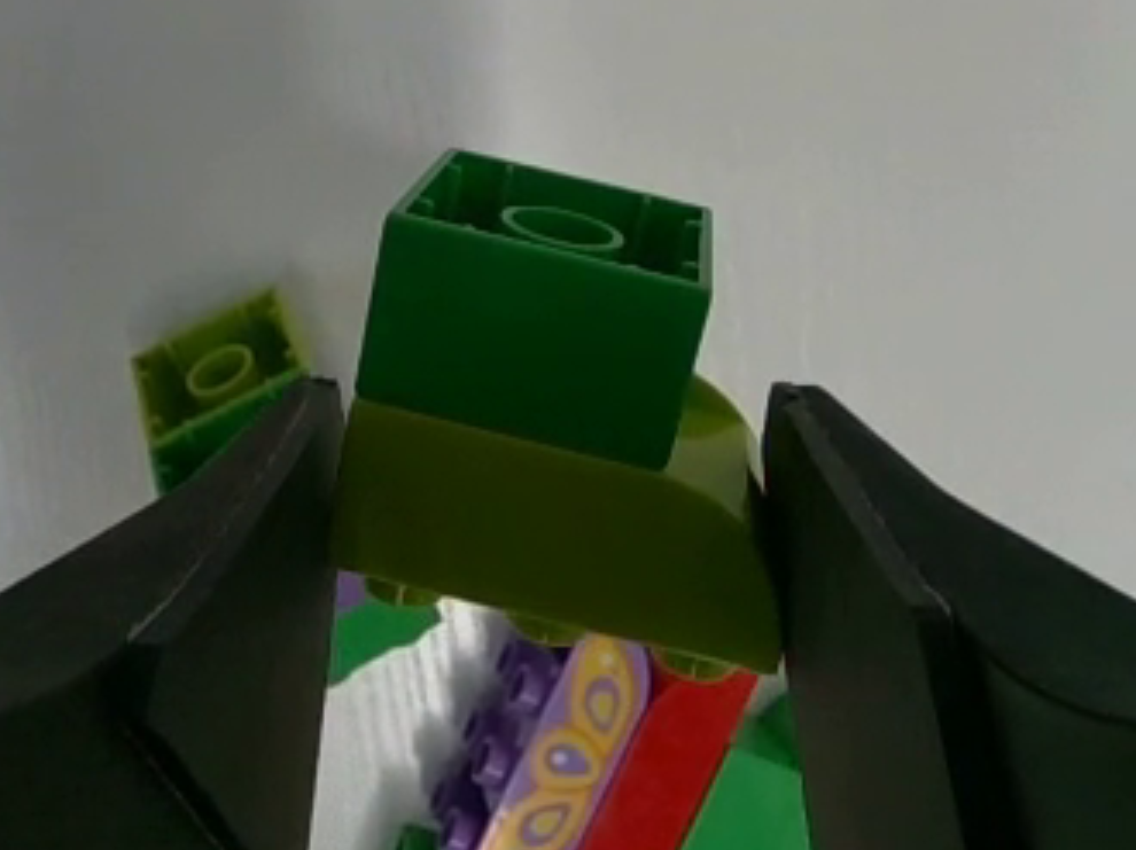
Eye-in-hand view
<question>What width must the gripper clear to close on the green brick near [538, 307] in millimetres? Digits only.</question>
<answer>31</answer>
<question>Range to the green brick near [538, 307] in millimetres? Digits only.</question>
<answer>127</answer>
